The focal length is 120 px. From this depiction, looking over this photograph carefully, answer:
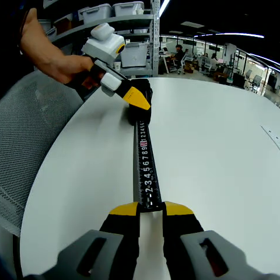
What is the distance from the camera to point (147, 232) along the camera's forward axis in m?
0.108

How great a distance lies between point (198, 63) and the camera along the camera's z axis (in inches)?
166.81

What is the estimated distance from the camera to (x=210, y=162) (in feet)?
0.566

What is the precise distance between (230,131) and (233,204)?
17.6 centimetres

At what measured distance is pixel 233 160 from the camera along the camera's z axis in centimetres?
16.8

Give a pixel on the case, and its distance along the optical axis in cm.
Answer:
(140, 111), 23.5 cm

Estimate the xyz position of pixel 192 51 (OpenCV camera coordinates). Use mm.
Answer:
(2262, -4082, 4177)

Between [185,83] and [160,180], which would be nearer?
[160,180]

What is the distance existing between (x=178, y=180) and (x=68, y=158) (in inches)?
7.55

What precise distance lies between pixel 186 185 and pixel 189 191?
1.0 centimetres

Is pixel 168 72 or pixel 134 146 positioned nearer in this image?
pixel 134 146

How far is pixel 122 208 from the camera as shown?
0.087 meters

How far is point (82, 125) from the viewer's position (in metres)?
0.279

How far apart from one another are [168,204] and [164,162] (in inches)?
3.60

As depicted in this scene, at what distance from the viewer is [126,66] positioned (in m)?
1.094

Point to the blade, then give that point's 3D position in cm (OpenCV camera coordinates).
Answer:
(146,166), at (0.7, 3.3, 15.3)

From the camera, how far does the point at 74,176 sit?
17.0cm

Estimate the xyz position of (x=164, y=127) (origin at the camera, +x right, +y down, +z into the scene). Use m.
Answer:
(0.049, -0.024, 0.247)

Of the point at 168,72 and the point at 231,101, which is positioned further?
the point at 168,72
